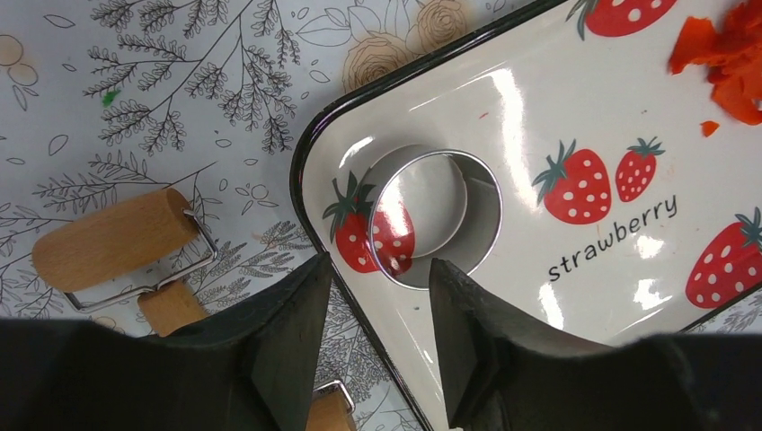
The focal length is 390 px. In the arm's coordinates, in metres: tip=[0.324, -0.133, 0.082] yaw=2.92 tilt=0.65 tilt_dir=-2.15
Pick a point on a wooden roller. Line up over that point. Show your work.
Wooden roller: pixel (119, 238)
Going straight down, the gripper lands at: (348, 224)
Error right in the image ~ -0.101 m
Error up in the image ~ 0.007 m (measured parallel to the ground, though from here the point appears below the landing spot)
Image right, in the arm's axes = (cos(yaw), sin(yaw)) = (cos(2.92), sin(2.92)) = (-0.976, 0.220)
Image up, in the arm's axes = (-sin(yaw), cos(yaw)) = (-0.220, -0.976)
Move = error right * image right + error up * image up = -0.101 * (-0.976, 0.220) + 0.007 * (-0.220, -0.976) = (0.097, -0.029) m
New position = tip + move = (0.324, -0.133) + (0.097, -0.029) = (0.421, -0.162) m
Length of the move = sqrt(0.097**2 + (-0.029)**2) = 0.101 m
Lined up before the move (within 0.02 m)? 0.101 >= 0.02, so no
